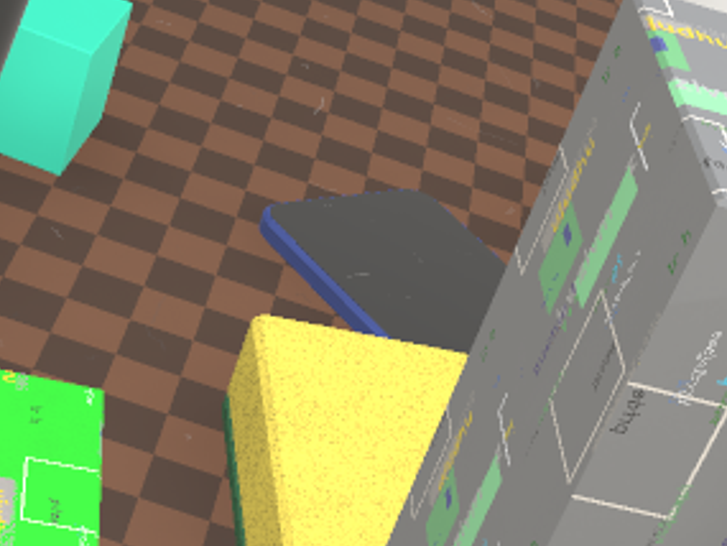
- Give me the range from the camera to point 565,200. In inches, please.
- 11.0 inches
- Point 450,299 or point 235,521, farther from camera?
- point 450,299
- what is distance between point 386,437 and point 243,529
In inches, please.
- 1.7 inches
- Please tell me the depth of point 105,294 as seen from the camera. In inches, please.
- 21.9 inches
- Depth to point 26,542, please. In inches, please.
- 13.7 inches
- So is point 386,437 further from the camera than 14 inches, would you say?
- yes
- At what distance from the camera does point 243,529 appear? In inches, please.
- 18.8 inches
